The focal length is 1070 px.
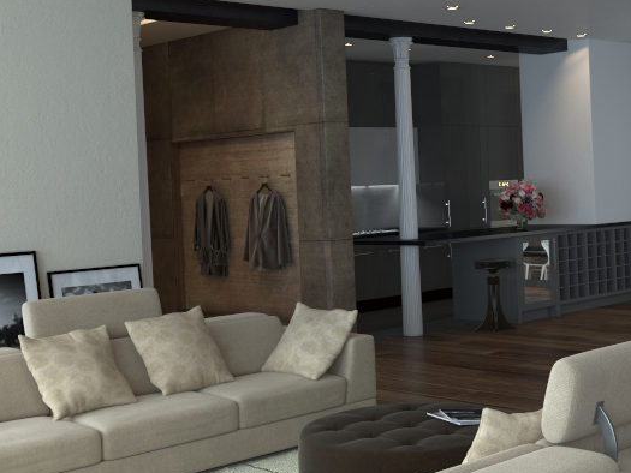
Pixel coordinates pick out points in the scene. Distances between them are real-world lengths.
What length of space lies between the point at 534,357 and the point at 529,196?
276cm

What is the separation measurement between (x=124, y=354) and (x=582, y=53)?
7304mm

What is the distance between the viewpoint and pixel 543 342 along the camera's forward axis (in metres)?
9.46

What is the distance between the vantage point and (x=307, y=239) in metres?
9.29

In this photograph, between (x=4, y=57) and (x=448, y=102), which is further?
(x=448, y=102)

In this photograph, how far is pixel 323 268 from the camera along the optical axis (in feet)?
30.0

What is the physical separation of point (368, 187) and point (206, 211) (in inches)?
136

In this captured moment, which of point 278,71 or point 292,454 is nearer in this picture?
point 292,454

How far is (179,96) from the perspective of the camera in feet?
35.0

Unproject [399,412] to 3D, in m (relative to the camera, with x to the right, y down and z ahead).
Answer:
(0.42, 0.86, 5.26)

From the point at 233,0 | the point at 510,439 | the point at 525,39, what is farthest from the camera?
the point at 525,39

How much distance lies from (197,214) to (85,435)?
217 inches

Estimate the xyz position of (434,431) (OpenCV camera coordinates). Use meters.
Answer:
(0.54, 0.89, 4.86)

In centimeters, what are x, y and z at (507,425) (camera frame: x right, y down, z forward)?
(58, 58, 322)

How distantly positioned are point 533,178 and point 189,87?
417 cm

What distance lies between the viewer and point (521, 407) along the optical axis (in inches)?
270

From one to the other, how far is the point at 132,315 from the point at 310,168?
11.0 ft

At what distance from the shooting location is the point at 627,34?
11.2 meters

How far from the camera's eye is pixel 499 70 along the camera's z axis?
13922 mm

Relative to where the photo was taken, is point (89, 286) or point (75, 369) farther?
point (89, 286)

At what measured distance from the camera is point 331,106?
9.06m

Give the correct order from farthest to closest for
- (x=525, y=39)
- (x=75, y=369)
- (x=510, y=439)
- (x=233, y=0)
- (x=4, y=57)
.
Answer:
(x=525, y=39), (x=233, y=0), (x=4, y=57), (x=75, y=369), (x=510, y=439)

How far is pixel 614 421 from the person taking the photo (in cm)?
331
